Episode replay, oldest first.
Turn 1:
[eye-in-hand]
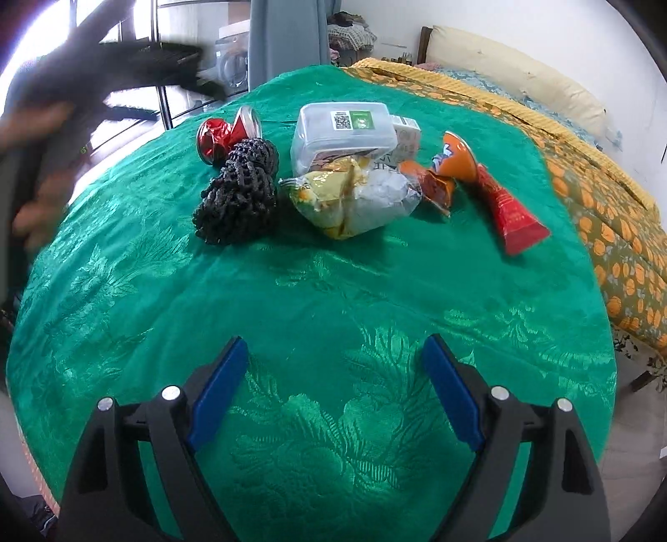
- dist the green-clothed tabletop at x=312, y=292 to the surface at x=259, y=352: 4.3 cm
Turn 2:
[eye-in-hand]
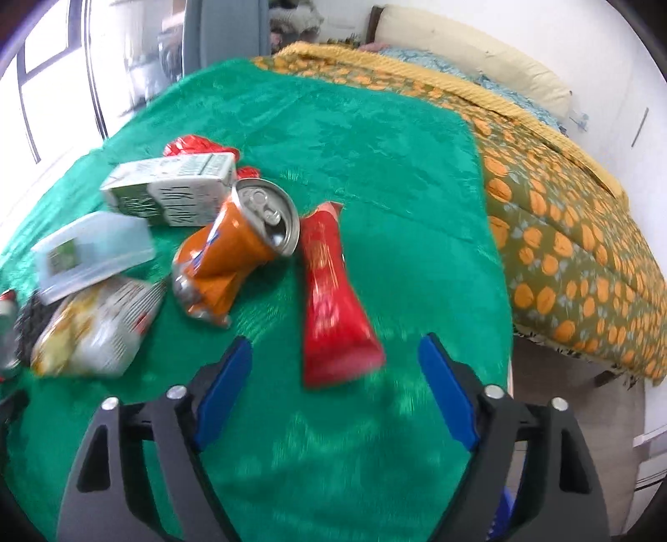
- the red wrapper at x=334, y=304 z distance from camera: 13.1 cm
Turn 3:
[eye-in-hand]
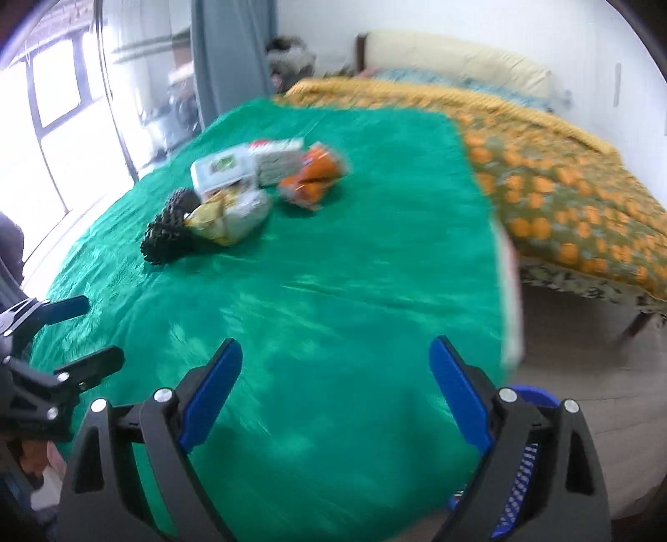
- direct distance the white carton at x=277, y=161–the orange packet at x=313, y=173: 7.7 cm
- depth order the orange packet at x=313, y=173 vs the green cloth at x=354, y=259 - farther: the orange packet
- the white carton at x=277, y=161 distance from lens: 29.0 cm
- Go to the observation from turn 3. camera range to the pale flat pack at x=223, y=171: 20.3 cm
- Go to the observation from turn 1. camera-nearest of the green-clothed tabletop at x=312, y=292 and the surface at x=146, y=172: the green-clothed tabletop at x=312, y=292
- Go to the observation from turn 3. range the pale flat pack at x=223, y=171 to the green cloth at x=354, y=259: 14.1 cm
